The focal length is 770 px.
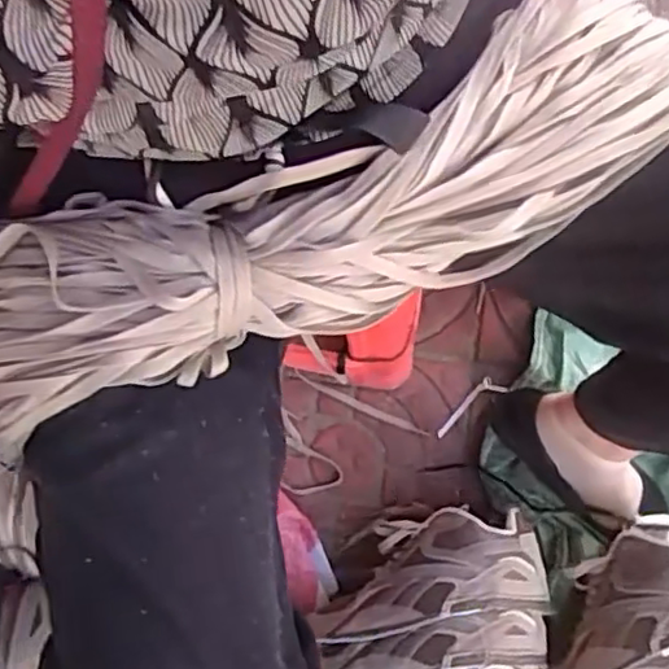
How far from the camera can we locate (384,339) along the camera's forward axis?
0.693 meters

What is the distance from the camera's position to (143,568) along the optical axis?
0.371 m

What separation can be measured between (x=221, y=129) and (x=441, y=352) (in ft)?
1.832

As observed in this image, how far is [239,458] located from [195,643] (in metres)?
0.097

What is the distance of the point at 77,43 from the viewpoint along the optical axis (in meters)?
0.257

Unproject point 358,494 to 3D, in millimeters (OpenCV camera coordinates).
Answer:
(26, 173, 842)

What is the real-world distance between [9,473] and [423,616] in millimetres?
381

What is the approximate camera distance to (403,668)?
678 millimetres

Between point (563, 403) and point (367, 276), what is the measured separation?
1.269 feet

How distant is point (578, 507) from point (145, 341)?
1.825 ft

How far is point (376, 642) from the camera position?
0.708 m

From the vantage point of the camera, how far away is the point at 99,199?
40.8 cm

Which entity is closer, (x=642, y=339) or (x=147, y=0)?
(x=147, y=0)

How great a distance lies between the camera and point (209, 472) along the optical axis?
0.403 metres

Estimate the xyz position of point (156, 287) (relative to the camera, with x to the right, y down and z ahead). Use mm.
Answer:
(-85, -23, 366)

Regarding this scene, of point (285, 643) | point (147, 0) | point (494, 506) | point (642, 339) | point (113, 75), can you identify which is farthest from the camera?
point (494, 506)

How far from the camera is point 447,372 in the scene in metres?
0.860

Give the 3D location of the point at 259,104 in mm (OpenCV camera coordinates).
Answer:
(-33, -102, 338)

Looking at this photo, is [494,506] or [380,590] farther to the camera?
[494,506]

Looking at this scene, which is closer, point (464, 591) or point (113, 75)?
point (113, 75)

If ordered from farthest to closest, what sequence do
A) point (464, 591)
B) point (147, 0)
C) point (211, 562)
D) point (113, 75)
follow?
1. point (464, 591)
2. point (211, 562)
3. point (113, 75)
4. point (147, 0)

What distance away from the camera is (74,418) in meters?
0.393

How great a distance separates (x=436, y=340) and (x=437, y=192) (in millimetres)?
488
